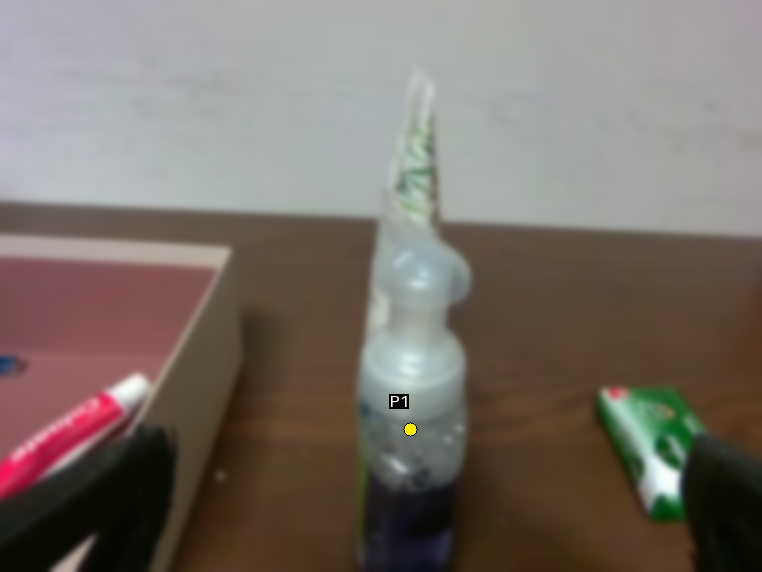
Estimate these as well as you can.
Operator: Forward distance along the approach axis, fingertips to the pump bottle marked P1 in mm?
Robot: 77 millimeters
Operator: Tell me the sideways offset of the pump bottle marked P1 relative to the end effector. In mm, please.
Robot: 6 millimeters left
